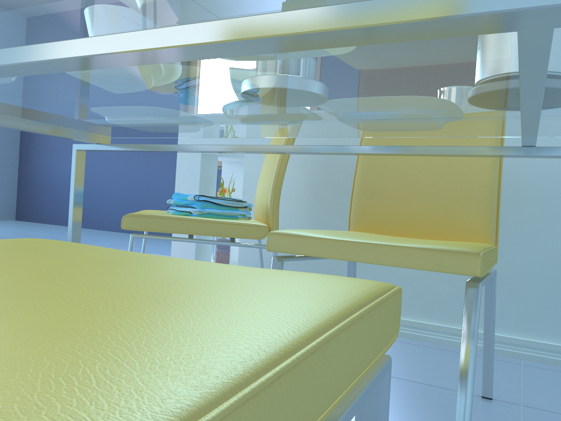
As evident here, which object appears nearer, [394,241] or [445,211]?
[394,241]

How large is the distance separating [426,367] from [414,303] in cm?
32

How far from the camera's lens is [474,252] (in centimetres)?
76

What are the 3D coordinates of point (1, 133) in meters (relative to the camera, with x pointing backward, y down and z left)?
(-5.77, -0.91, 3.31)

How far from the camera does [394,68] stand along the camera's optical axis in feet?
1.62

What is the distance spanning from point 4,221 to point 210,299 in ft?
20.6

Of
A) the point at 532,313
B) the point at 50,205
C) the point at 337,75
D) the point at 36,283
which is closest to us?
the point at 36,283

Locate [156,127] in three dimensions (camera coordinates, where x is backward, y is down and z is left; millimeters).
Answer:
(-1045, -178, 267)

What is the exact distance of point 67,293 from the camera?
27 centimetres

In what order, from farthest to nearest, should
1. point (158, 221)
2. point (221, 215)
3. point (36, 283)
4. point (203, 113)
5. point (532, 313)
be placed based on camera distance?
1. point (532, 313)
2. point (221, 215)
3. point (158, 221)
4. point (203, 113)
5. point (36, 283)

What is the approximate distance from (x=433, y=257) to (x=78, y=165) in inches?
37.4

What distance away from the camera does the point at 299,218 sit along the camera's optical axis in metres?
1.86

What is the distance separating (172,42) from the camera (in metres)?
0.34

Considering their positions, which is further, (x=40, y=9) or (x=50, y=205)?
(x=50, y=205)

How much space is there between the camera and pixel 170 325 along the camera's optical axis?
209 millimetres

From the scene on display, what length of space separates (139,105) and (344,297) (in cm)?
62

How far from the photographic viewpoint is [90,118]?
0.98m

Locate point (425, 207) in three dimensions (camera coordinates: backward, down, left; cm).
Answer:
(-118, -1, -35)

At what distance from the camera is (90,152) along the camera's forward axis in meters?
5.44

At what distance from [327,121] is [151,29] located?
51cm

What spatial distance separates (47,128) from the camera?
43.2 inches

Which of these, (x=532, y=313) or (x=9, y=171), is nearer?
(x=532, y=313)

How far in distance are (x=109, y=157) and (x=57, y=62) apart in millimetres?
5202
